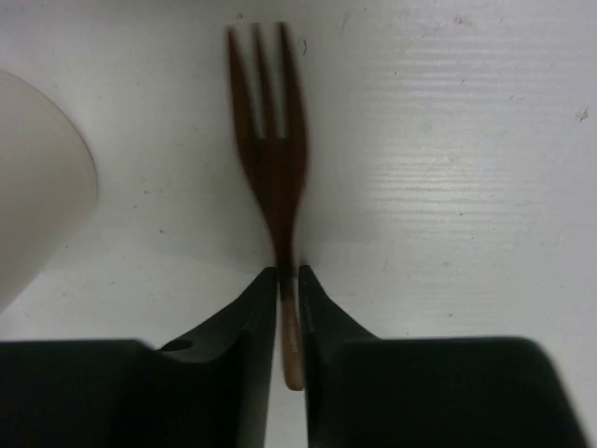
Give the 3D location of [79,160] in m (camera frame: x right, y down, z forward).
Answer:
(-0.078, -0.024, 0.129)

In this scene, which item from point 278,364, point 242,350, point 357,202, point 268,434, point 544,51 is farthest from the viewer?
point 268,434

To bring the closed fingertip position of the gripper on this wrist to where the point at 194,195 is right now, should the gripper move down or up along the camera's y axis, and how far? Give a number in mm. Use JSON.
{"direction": "up", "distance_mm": 31}

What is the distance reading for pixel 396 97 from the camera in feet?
0.36

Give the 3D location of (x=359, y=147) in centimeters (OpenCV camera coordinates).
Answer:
(1.9, -2.6, 12.1)

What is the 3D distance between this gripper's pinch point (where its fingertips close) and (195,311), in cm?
5.2

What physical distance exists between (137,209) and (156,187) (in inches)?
0.55

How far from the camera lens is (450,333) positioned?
165 mm

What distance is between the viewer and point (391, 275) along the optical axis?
0.15 metres

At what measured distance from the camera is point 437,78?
0.11 m

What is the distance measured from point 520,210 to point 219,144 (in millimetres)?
107

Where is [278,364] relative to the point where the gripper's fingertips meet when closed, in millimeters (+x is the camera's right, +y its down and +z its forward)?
(-6, 51, 37)

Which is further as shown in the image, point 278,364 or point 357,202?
point 278,364

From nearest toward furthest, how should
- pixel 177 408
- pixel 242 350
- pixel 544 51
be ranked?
1. pixel 177 408
2. pixel 242 350
3. pixel 544 51

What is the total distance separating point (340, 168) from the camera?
4.94 inches

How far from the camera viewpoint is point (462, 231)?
0.14 metres

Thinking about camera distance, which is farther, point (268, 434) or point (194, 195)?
point (268, 434)

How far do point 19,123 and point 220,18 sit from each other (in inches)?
2.70

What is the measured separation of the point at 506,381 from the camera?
0.03m

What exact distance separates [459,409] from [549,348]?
0.566 feet

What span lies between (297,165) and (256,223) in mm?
30

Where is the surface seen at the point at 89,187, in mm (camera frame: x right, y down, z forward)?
(-78, -15, 136)

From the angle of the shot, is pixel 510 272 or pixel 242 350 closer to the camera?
pixel 242 350

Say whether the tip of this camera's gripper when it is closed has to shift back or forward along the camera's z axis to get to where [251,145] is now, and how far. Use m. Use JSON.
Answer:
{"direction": "back", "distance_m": 0.028}

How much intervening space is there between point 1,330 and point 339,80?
213mm

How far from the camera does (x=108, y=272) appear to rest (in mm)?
162

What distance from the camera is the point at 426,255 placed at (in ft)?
0.47
